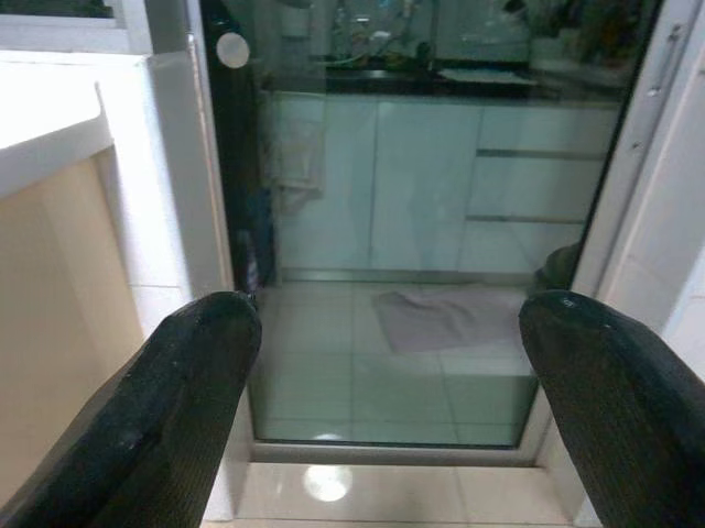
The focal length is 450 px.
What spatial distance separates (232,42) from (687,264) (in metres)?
0.709

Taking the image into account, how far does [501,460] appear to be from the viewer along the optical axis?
3.251ft

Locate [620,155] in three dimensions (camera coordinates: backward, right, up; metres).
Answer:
(-0.702, 0.411, 0.170)

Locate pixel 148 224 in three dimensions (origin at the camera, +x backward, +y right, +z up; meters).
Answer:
(-0.551, -0.258, 0.048)

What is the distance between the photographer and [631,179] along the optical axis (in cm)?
69.6

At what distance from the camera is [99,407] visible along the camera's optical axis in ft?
0.199

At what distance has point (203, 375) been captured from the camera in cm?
7.0

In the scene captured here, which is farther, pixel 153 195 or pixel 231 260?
pixel 231 260

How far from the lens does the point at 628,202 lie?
0.707 meters

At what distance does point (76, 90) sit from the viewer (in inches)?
18.92

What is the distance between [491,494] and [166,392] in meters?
1.042

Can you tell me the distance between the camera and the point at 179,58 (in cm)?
53.7

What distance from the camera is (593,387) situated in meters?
0.074

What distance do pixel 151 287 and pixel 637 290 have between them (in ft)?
2.420

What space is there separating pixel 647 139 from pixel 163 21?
66.8 centimetres

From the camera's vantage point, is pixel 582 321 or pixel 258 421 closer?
pixel 582 321
